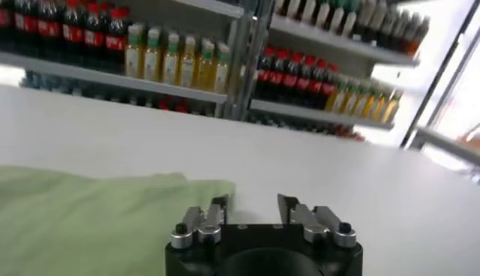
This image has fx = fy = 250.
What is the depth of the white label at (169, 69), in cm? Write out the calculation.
Real span ≈ 11.3 cm
Edge pixels: (168, 83), (171, 56)
Span in the image = √((171 - 168)² + (83 - 56)²) = 27 px
Depth = focal length × real span / span in the image = 250 × 11.3 / 27 = 104.6 cm
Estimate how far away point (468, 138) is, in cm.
113.2
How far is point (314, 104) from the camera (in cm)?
126.2
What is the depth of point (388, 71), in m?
1.746
